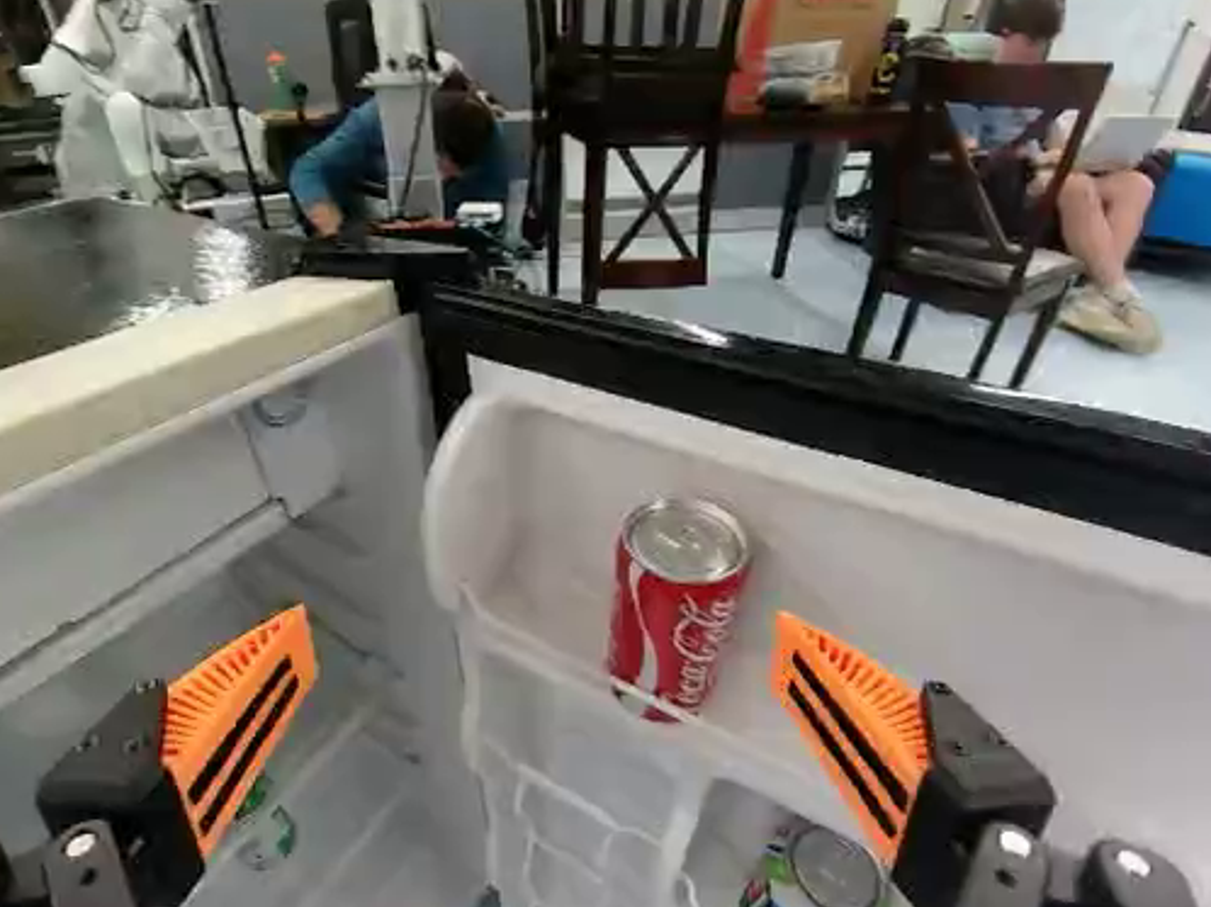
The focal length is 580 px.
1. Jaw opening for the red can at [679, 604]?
5.0 cm
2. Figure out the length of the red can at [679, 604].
10.3 cm
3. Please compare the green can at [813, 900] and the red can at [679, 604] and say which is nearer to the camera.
the red can
